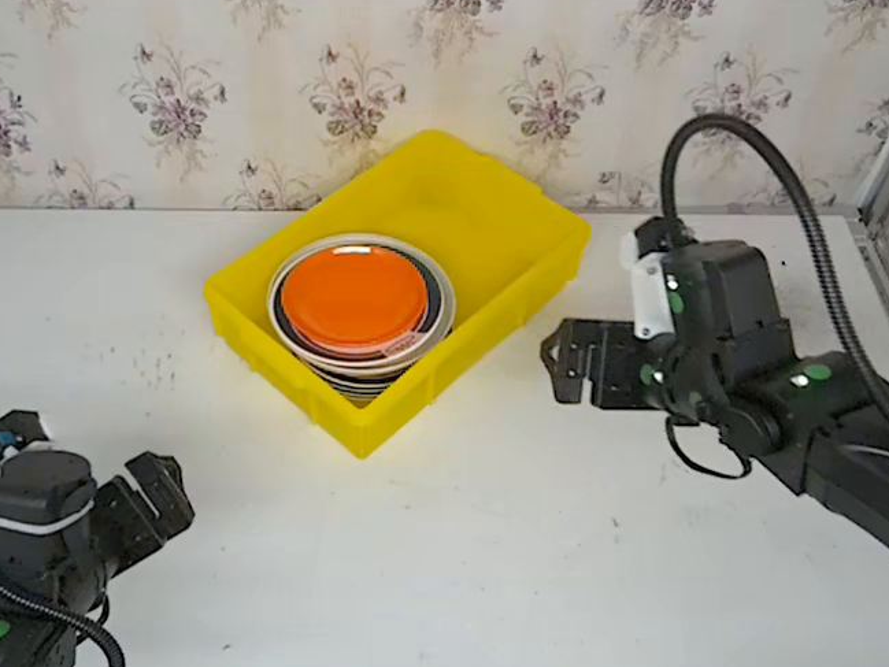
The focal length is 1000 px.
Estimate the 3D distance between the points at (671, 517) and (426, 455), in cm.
24.8
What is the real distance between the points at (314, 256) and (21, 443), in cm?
42.5
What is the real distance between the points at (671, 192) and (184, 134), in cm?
67.9
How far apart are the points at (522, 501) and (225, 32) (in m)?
0.606
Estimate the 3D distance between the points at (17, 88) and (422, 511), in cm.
68.1
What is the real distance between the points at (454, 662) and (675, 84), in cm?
70.7
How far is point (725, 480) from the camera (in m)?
0.715
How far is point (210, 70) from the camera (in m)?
1.160
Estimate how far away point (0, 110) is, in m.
1.184
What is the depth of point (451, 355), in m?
0.999
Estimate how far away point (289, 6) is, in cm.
110.3
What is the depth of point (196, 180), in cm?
124.3
